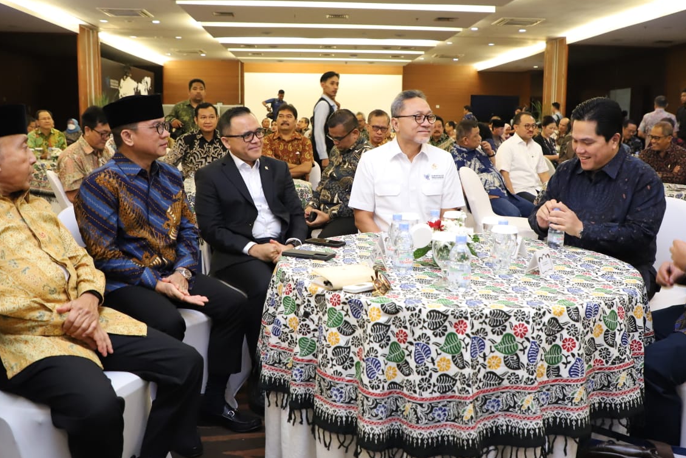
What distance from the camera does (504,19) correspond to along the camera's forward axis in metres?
12.4

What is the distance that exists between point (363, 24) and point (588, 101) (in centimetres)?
1083

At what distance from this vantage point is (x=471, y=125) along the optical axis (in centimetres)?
545

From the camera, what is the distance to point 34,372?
1926mm

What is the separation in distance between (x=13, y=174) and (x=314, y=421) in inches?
50.4

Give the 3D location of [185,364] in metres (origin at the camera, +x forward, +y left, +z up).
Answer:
(2.19, 0.54, -0.47)

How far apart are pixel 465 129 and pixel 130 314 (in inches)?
145

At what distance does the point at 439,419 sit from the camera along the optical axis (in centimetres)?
175

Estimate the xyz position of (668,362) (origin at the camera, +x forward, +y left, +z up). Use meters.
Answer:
(2.03, -1.08, -0.44)

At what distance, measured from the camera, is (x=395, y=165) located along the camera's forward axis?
3.40 meters

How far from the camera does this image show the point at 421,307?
1.74 metres

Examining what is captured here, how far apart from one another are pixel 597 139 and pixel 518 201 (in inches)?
135

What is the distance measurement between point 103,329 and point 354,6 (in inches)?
393

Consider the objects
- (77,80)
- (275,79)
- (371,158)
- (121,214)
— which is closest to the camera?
(121,214)

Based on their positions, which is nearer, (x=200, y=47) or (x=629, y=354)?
(x=629, y=354)

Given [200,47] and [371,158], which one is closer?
[371,158]

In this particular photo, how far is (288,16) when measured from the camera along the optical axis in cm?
1190

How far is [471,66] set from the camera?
2194cm

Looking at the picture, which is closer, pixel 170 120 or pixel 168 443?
pixel 168 443

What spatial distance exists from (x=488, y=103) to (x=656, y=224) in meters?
19.2

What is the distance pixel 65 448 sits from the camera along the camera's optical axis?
192 centimetres

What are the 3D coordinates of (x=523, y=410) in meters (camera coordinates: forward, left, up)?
(1.78, -0.52, -0.52)

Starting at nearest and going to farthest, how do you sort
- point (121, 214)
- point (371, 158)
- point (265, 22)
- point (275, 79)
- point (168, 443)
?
point (168, 443) < point (121, 214) < point (371, 158) < point (265, 22) < point (275, 79)
